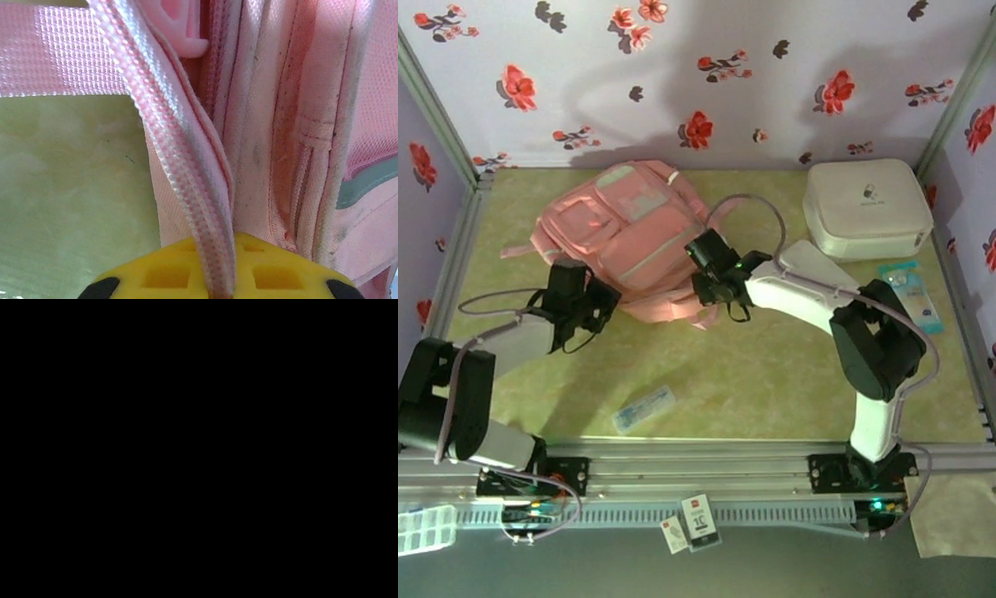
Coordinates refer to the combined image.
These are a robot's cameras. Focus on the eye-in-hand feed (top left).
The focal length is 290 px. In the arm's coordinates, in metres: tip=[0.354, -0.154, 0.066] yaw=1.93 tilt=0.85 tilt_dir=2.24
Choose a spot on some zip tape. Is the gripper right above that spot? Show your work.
Zip tape: pixel (195, 154)
Going straight down, the gripper lands at: (136, 184)
Gap right in the image ≈ -0.020 m, after correcting for the viewing angle (in raw pixels, the point is right of the landing spot)
Gap up in the image ≈ 0.034 m
Image right, in the arm's axes = (cos(yaw), sin(yaw)) = (cos(1.93), sin(1.93)) = (-0.352, 0.936)
Image up, in the arm's axes = (-sin(yaw), cos(yaw)) = (-0.936, -0.352)
Move = gap right × image right + gap up × image up = -0.020 × (-0.352, 0.936) + 0.034 × (-0.936, -0.352) = (-0.025, -0.031) m
Goal = tip + move = (0.354, -0.154) + (-0.025, -0.031) = (0.329, -0.185) m
Length of the move = √((-0.025)² + (-0.031)²) = 0.040 m
Lined up (within 0.02 m)? 0.040 ≥ 0.02, so no
